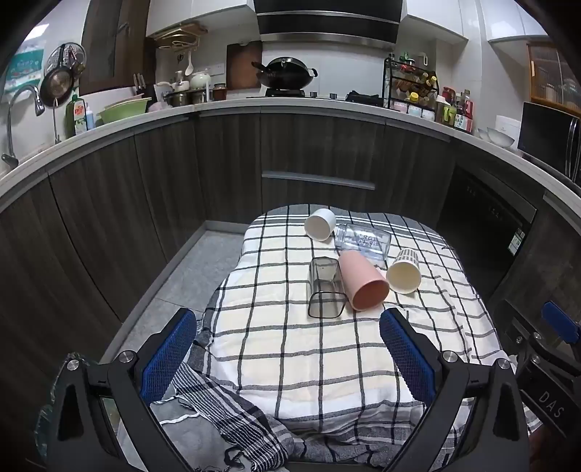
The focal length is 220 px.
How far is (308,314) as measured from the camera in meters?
0.37

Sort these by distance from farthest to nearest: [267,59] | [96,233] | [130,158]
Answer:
1. [267,59]
2. [130,158]
3. [96,233]

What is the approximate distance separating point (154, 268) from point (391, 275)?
100.3cm

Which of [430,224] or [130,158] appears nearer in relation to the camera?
[130,158]

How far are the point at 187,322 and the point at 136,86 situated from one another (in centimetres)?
165.9

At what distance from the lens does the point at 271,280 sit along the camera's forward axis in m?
0.44

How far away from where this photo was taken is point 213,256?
1261 mm

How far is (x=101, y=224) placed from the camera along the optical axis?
0.58m

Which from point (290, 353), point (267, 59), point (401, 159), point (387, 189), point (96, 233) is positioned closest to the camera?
point (290, 353)

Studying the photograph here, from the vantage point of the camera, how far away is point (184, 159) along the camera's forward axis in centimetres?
102.5

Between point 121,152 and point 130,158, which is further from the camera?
point 130,158

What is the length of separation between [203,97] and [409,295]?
168.2 cm

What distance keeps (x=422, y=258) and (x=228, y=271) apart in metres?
0.95

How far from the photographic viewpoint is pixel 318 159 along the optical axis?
104.1 centimetres

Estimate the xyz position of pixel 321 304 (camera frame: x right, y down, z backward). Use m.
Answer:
(0.059, 0.104, -0.391)

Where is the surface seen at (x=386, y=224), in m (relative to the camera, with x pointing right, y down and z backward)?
(0.301, -0.068, -0.633)

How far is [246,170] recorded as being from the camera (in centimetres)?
114.4

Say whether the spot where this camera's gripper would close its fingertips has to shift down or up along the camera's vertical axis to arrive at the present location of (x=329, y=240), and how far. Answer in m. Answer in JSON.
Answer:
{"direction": "up", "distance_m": 0.051}

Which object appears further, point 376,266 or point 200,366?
point 376,266

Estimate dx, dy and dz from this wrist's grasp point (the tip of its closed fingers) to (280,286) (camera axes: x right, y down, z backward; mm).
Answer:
(-14, 41, -294)

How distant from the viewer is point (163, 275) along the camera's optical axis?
102.5 cm

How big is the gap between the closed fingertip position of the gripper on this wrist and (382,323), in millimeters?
56

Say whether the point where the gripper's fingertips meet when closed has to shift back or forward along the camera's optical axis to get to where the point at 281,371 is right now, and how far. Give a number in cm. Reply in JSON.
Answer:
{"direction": "forward", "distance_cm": 15.4}

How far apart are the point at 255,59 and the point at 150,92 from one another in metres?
0.77

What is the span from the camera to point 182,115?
895mm

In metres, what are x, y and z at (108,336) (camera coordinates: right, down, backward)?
(-0.722, 0.356, -0.623)

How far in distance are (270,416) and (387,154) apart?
111.0cm
